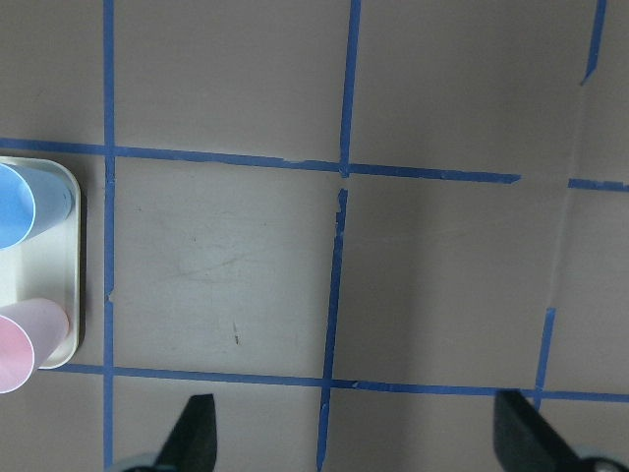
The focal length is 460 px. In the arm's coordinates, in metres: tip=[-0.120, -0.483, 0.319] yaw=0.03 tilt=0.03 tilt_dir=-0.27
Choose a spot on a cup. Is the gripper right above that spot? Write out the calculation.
Cup: at (33, 324)
Where the gripper would land: (322, 254)
Offset right in the image ≈ -0.272 m
Offset up in the image ≈ -0.048 m
Image right, in the arm's axes = (cos(yaw), sin(yaw)) = (cos(0.03), sin(0.03)) = (1.000, 0.030)
Image up, in the arm's axes = (-sin(yaw), cos(yaw)) = (-0.030, 1.000)
Move = offset right · image right + offset up · image up = -0.272 · (1.000, 0.030) + (-0.048) · (-0.030, 1.000) = (-0.271, -0.056) m
New position = tip + move = (-0.120, -0.483) + (-0.271, -0.056) = (-0.391, -0.539) m
Distance to move = √((-0.271)² + (-0.056)²) = 0.277 m
Lined up (within 0.02 m)? 0.277 ≥ 0.02, so no
